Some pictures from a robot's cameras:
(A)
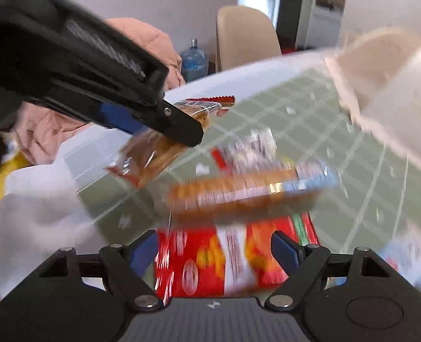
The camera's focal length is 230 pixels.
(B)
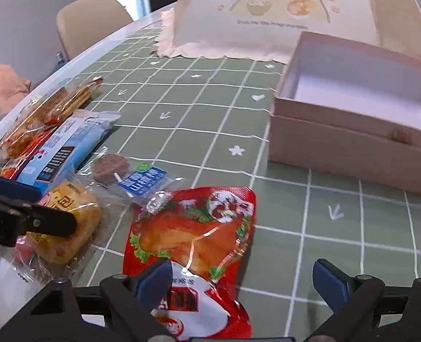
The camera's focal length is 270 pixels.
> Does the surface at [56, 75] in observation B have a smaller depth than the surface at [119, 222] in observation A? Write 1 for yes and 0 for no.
0
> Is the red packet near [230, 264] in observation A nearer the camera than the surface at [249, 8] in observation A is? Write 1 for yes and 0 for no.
1
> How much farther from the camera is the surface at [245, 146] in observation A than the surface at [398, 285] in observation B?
5.4 inches
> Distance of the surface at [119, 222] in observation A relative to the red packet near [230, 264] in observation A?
4.4 inches
